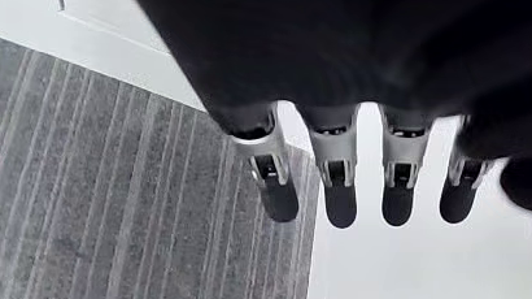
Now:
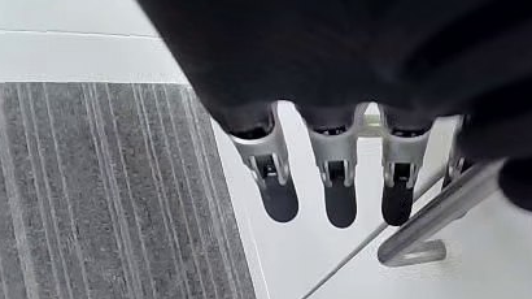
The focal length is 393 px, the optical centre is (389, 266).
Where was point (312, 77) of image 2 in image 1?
on the gripper
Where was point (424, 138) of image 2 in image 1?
on the gripper
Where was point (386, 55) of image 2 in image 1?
on the gripper
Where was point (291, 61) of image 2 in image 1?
on the gripper
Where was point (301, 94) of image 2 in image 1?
on the gripper
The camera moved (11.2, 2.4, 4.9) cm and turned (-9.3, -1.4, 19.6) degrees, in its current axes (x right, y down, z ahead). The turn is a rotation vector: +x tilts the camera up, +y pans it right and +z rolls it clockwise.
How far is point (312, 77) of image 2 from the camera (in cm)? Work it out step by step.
In image 1: it moves with the camera, so can't triangulate
Estimated depth: about 7.7 cm
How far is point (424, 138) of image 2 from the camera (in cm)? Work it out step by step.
In image 1: it moves with the camera, so can't triangulate
Estimated depth: about 13.7 cm
